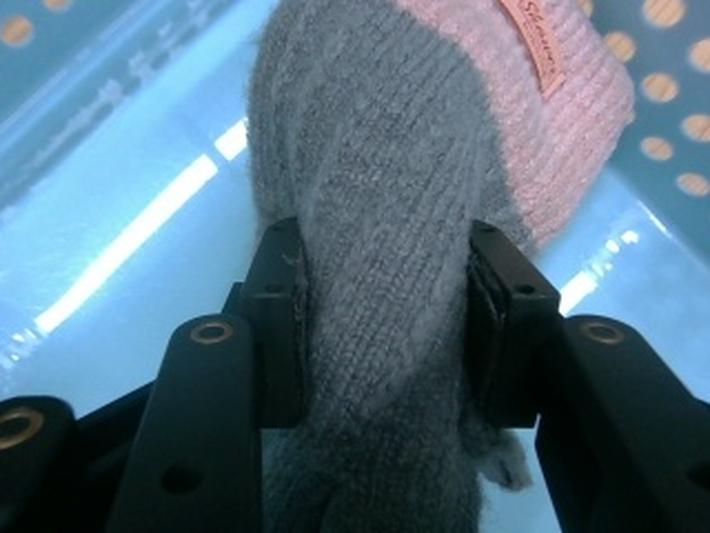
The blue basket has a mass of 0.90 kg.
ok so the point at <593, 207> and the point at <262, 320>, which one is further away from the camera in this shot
point at <593, 207>

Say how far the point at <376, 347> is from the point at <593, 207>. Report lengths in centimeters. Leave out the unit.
11.8

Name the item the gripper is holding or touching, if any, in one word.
Knitwear

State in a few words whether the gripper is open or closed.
Partly closed, around an item

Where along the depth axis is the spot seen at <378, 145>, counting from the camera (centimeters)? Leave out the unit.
8.3

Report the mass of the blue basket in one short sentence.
The blue basket has a mass of 0.90 kg.

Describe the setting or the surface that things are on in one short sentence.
The scene is inside a shiny blue plastic basket with round holes in its sides.

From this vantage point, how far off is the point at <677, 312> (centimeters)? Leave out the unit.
16.1

